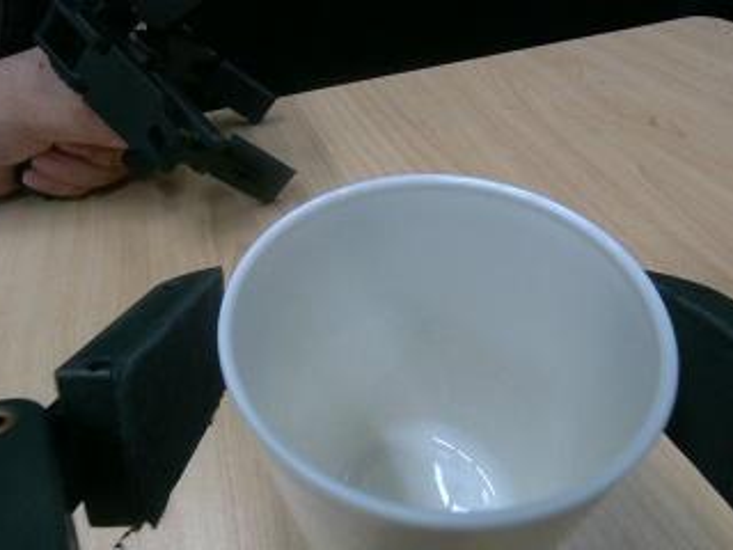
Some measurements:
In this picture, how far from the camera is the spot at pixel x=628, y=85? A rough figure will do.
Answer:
36 cm
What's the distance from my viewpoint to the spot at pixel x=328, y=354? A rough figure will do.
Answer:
12 cm
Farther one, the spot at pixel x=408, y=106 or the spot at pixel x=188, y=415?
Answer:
the spot at pixel x=408, y=106
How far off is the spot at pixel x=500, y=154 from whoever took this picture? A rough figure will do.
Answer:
30 cm
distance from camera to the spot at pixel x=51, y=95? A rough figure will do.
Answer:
23 cm
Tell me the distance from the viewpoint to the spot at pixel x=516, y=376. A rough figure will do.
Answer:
12 cm
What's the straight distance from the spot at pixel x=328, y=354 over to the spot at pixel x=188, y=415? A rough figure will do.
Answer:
4 cm
